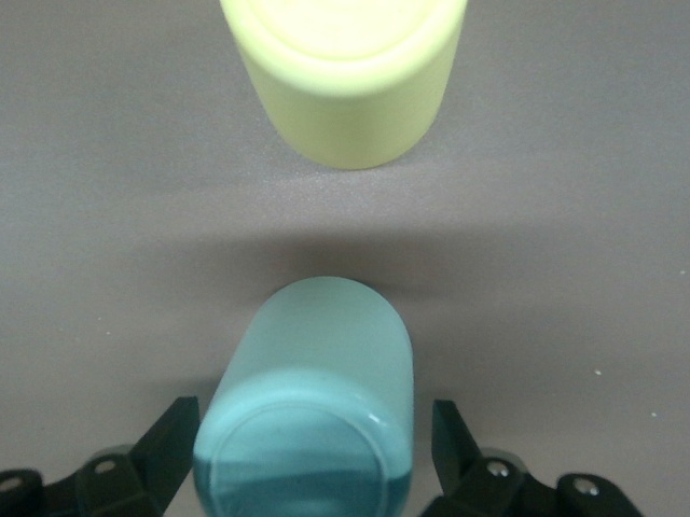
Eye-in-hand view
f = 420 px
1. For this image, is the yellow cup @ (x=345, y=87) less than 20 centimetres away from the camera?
Yes.
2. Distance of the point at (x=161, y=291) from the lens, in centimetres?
18.2 centimetres.
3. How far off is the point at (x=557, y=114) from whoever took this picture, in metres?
0.167 metres.
